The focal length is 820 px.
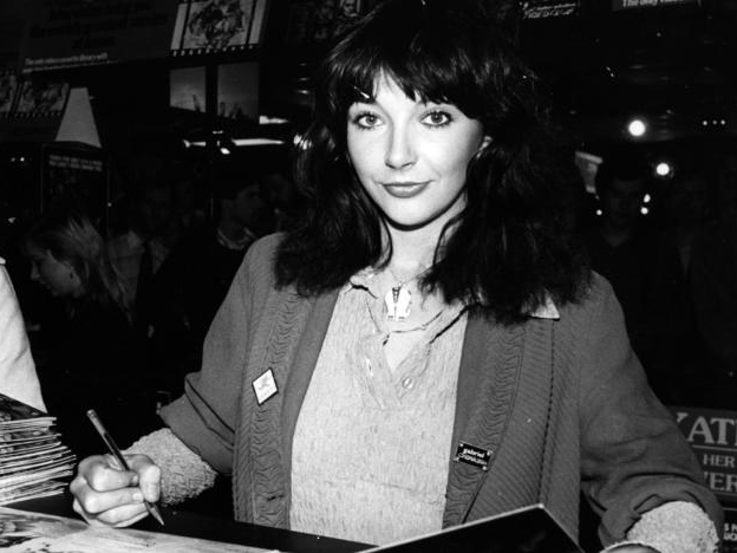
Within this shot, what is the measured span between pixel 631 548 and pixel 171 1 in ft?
21.0

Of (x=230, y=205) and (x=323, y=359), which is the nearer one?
(x=323, y=359)

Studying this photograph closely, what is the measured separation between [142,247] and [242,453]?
14.3 ft

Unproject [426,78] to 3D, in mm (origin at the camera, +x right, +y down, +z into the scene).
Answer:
(91, -307, 1276)

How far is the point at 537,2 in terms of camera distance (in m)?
4.76

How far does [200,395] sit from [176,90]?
6498 mm

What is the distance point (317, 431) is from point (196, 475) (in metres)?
0.23

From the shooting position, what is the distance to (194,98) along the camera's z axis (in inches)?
291

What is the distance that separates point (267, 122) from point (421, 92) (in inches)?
283

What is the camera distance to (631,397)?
1189 millimetres

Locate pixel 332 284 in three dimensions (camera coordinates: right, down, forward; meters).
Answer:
(-0.06, 0.01, 1.46)

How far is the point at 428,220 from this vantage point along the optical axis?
139 centimetres

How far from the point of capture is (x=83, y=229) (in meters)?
4.00

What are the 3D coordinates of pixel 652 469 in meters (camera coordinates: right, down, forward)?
(0.38, 0.26, 1.12)

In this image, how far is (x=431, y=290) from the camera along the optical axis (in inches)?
54.9

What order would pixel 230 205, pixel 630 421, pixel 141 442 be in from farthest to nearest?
pixel 230 205
pixel 141 442
pixel 630 421

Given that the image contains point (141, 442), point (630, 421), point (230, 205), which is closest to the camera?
point (630, 421)

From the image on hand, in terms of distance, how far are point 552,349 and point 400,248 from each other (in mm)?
344

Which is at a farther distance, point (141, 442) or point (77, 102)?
point (77, 102)

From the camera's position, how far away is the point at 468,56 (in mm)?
1320

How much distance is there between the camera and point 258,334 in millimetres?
1419

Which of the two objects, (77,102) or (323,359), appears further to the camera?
(77,102)

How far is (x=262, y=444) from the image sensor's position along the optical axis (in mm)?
1331
